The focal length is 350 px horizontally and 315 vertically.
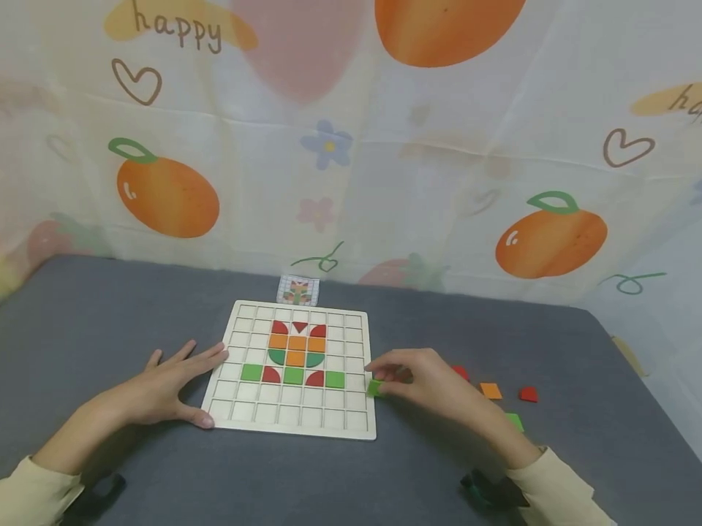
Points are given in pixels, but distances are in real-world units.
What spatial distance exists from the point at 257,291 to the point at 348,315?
6.51 inches

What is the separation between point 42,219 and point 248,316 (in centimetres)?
39.1

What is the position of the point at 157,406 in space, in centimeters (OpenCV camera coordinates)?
(-21.3, 17.6, 37.2)

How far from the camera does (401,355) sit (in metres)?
0.44

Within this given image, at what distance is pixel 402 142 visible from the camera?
476mm

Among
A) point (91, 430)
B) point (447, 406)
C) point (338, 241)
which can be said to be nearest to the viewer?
point (91, 430)

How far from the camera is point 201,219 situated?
54.9 cm

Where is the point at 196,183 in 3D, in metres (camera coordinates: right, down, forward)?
(-0.227, -0.130, 0.501)

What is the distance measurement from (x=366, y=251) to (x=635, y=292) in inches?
21.20

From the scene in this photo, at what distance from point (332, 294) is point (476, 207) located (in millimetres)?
284

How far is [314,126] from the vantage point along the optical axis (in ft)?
1.46

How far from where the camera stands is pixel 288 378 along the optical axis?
48.5 cm

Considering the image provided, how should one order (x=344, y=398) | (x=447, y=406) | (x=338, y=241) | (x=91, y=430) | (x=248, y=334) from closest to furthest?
(x=91, y=430)
(x=447, y=406)
(x=344, y=398)
(x=248, y=334)
(x=338, y=241)

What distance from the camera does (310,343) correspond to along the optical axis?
0.54m

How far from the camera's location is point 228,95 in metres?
0.41

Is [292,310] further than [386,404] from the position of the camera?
Yes

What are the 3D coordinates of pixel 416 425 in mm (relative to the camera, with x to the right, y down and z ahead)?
(84, 235, 470)

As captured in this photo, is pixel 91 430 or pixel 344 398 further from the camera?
pixel 344 398

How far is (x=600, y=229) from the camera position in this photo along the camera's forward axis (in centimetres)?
57.5

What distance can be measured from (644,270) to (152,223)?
903 millimetres

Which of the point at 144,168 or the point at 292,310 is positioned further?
the point at 292,310

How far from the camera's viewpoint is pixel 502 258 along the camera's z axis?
2.083 ft

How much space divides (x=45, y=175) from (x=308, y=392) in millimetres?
535
